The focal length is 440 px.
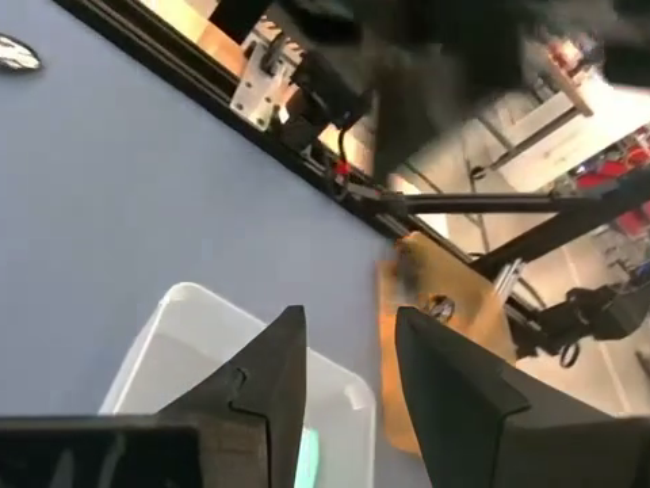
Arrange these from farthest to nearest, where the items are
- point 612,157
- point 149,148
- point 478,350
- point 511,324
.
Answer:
point 612,157 → point 511,324 → point 149,148 → point 478,350

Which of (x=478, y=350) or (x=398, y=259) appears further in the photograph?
(x=398, y=259)

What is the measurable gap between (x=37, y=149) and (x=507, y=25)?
34.2 centimetres

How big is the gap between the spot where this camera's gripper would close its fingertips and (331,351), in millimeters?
345

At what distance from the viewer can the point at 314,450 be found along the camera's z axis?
1.171ft

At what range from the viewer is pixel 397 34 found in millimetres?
171

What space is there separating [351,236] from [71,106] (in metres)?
0.342

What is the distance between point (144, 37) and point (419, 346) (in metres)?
0.508

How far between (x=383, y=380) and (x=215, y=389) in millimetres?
431

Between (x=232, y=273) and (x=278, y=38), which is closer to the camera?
(x=232, y=273)

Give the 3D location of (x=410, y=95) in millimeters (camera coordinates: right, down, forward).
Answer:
(33, -58, 171)

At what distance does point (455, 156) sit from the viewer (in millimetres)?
3702

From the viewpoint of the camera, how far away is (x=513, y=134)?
150.72 inches

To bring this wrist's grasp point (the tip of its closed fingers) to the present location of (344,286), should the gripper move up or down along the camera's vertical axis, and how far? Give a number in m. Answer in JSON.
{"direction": "down", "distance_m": 0.030}

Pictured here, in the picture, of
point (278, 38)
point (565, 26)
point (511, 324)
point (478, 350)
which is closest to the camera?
point (478, 350)

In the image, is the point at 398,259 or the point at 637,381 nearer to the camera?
the point at 398,259

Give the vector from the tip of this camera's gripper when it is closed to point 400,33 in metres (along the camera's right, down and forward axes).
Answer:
(0.022, -0.102, 0.061)

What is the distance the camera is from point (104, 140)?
385mm

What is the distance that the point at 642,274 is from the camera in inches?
28.57

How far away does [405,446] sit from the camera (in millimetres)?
436

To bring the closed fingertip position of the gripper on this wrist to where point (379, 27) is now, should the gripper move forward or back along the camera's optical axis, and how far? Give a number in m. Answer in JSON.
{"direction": "forward", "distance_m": 0.062}

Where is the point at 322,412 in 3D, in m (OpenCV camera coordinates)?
(-0.002, 0.145, 0.376)

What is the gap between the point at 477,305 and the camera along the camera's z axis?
635 mm

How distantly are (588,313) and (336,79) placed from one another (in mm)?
593

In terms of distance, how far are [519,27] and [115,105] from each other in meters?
0.379

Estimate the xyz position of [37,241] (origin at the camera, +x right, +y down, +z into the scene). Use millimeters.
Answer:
(-202, -1, 300)

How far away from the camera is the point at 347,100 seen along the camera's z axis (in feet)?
1.619
